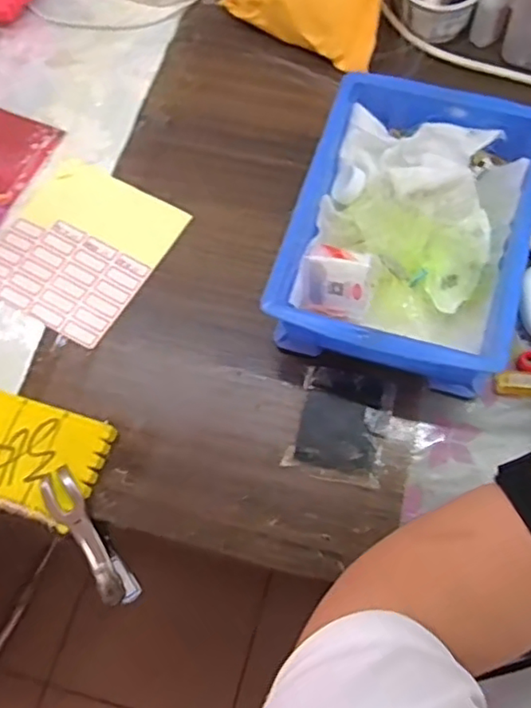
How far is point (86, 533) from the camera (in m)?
0.461
